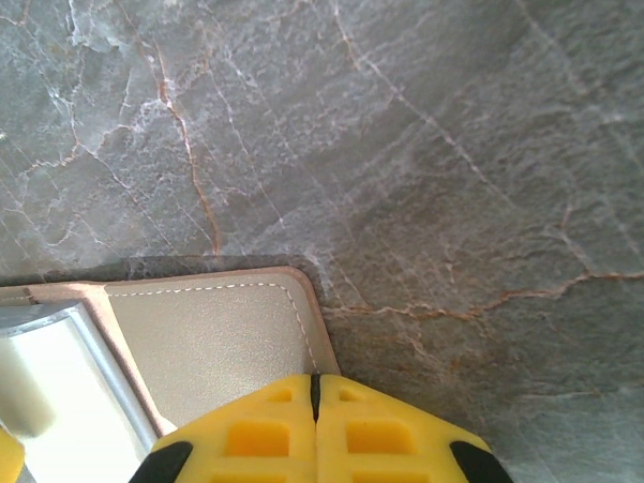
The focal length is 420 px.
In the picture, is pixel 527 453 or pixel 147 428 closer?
pixel 527 453

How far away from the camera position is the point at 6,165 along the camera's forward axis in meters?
0.114

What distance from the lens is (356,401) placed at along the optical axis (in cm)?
7.7

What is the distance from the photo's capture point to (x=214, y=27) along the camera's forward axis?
2.77 inches

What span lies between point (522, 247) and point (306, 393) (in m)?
0.046

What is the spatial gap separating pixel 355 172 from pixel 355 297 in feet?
0.082

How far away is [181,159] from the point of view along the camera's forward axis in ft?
0.282

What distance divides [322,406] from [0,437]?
4.72 inches

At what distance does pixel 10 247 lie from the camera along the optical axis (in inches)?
5.25

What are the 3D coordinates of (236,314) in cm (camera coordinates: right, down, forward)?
(-1.9, 1.6, 9.5)

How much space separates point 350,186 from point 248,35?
30 millimetres

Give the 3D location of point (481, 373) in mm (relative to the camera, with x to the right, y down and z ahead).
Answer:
(29, 24, 77)

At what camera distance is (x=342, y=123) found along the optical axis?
0.223ft

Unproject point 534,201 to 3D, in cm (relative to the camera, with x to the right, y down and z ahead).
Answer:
(3.1, -0.6, 6.1)

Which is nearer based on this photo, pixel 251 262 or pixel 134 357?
pixel 251 262

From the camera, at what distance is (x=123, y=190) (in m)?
0.098

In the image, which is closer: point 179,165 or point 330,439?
point 330,439

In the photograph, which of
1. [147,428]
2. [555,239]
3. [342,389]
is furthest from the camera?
[147,428]

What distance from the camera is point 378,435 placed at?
7.2cm

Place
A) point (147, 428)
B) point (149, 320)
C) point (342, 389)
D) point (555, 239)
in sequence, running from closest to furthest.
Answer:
point (555, 239), point (342, 389), point (149, 320), point (147, 428)

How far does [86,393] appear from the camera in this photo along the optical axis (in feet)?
0.424

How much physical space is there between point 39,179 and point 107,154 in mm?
31

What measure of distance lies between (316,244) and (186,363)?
0.055m
